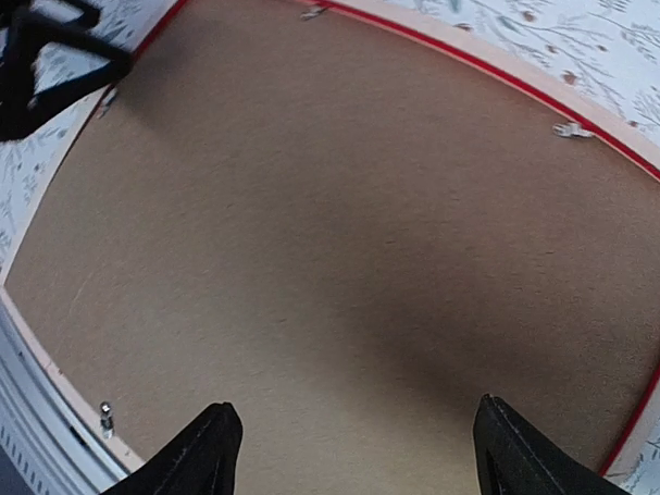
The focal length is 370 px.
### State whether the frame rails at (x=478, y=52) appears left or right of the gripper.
right

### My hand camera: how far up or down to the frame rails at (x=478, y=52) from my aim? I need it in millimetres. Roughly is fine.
up 101 mm

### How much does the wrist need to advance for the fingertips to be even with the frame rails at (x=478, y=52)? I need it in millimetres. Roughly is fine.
151 mm

